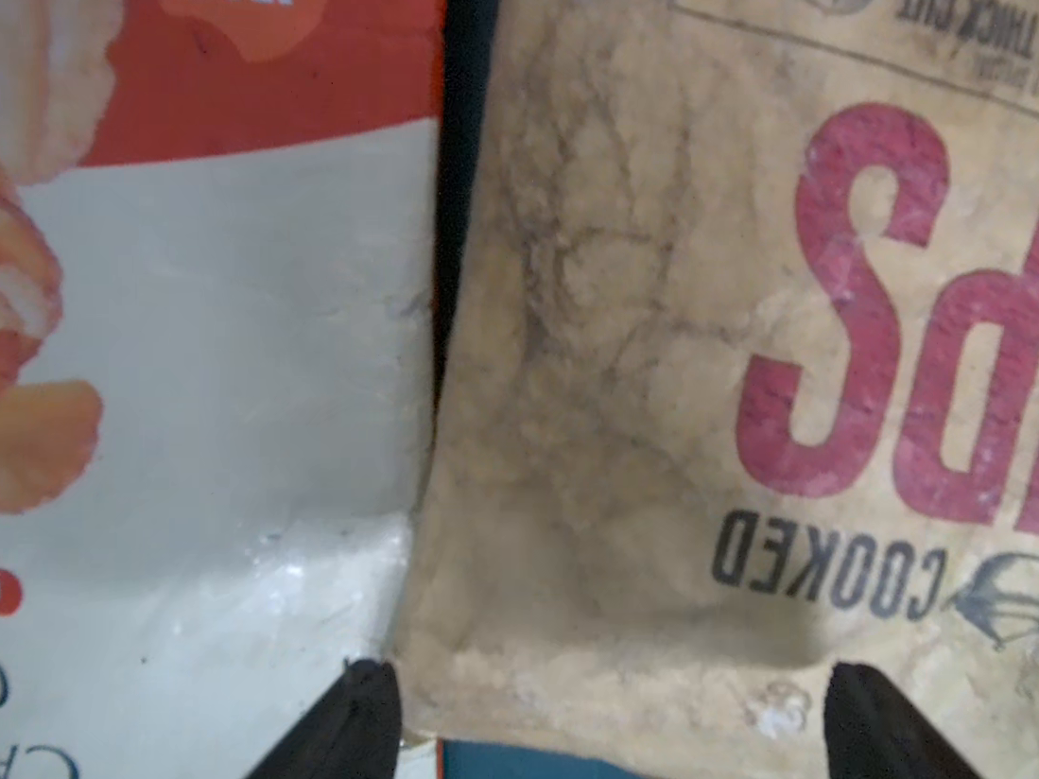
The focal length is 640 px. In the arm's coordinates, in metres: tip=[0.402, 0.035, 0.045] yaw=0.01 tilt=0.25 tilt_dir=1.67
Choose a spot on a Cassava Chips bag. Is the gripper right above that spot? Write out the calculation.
Cassava Chips bag: at (992, 333)
Where the gripper would land: (616, 659)
Gap right in the image ≈ 0.057 m
Gap up in the image ≈ 0.050 m
Image right, in the arm's axes = (cos(yaw), sin(yaw)) = (cos(0.01), sin(0.01)) = (1.000, 0.010)
Image up, in the arm's axes = (-sin(yaw), cos(yaw)) = (-0.010, 1.000)
Move = gap right * image right + gap up * image up = 0.057 * (1.000, 0.010) + 0.050 * (-0.010, 1.000) = (0.057, 0.051) m
New position = tip + move = (0.402, 0.035) + (0.057, 0.051) = (0.459, 0.086) m
Distance to move = sqrt(0.057^2 + 0.051^2) = 0.076 m
Lined up (within 0.02 m)? 0.076 >= 0.02, so no
